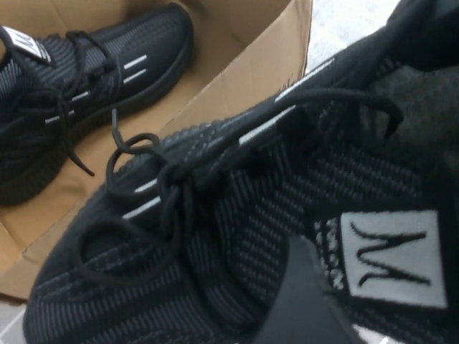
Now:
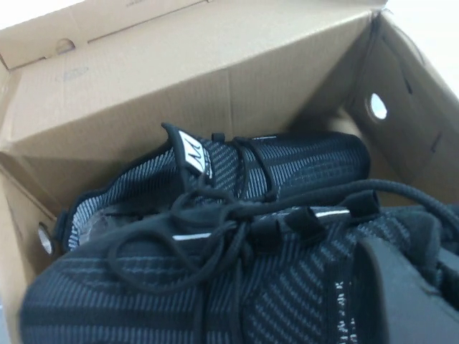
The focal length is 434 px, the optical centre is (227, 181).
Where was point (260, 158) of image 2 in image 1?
[95, 40]
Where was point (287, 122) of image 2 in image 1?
[120, 16]
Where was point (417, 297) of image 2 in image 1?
on the gripper
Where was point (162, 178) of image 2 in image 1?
[14, 80]
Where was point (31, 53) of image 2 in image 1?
out of view
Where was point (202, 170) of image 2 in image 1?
[37, 54]
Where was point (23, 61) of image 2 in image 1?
out of view
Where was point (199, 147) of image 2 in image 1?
[31, 40]
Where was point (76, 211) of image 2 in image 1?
out of view
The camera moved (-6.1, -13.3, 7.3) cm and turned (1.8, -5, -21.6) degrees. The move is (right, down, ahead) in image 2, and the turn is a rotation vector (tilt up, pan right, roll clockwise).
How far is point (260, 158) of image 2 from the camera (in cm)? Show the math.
In image 1: (95, 40)
Lens distortion: small
With the camera's turn undone = (95, 40) rotated by (-1.8, 5, 21.6) degrees = (192, 26)
Disparity in y = 26 - 158 = -132 px
Pixels from centre = 26 - 181 = -155 px
Depth = (focal length × move down - pixels from centre × move ahead) / disparity = (434 × (-13.3) - (-155) × 7.3) / (-132) = (-5772.2 - (-1131.5)) / (-132) = -4640.7 / (-132) = 35.2 cm
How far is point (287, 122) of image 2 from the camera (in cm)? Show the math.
In image 1: (120, 16)
Lens distortion: small
With the camera's turn undone = (120, 16) rotated by (-1.8, 5, 21.6) degrees = (223, 13)
Disparity in y = 13 - 122 = -109 px
Pixels from centre = 13 - 181 = -168 px
Depth = (focal length × move down - pixels from centre × move ahead) / disparity = (434 × (-13.3) - (-168) × 7.3) / (-109) = (-5772.2 - (-1226.4)) / (-109) = -4545.8 / (-109) = 41.7 cm
